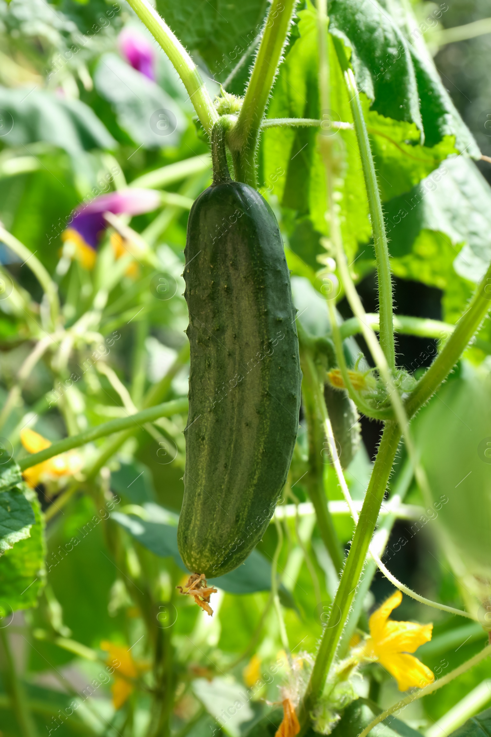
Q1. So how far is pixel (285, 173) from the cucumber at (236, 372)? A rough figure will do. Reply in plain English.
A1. Taking depth into account, pixel (285, 173) and the cucumber at (236, 372) are 0.13m apart.

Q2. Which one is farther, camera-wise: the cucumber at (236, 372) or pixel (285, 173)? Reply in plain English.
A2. Between the cucumber at (236, 372) and pixel (285, 173), the more distant from the lens is pixel (285, 173).

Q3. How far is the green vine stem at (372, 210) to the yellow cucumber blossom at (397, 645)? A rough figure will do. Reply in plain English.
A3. A string stretched from the green vine stem at (372, 210) to the yellow cucumber blossom at (397, 645) would measure 0.15m.

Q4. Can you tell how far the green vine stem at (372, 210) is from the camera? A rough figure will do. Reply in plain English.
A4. The distance from the camera to the green vine stem at (372, 210) is 0.31m.

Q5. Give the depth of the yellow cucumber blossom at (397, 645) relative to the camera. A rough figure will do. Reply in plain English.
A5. From the viewpoint of this photo, the yellow cucumber blossom at (397, 645) is 0.32m away.

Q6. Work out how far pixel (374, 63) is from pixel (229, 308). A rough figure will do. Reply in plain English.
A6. A straight line from pixel (374, 63) to pixel (229, 308) would be 0.11m long.

